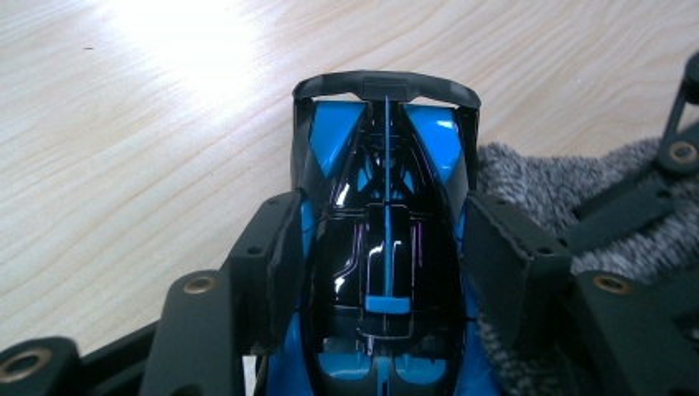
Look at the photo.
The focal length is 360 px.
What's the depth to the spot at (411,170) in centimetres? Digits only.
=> 11.6
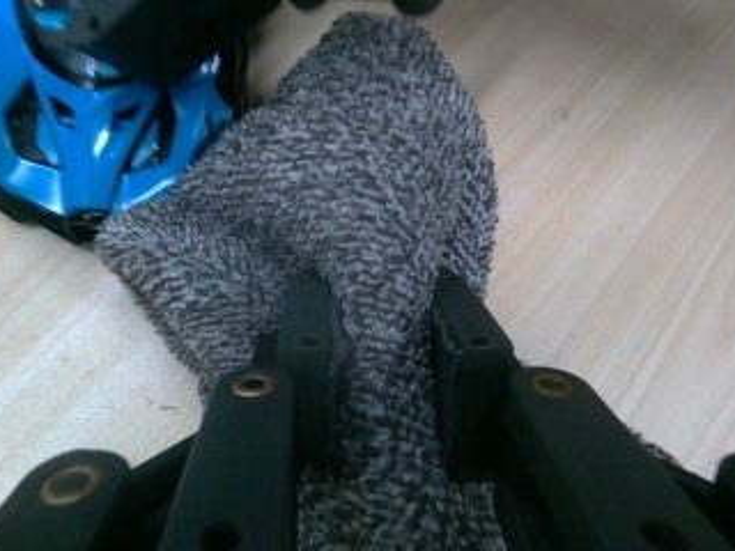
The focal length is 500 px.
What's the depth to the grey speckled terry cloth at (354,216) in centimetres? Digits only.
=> 8.7
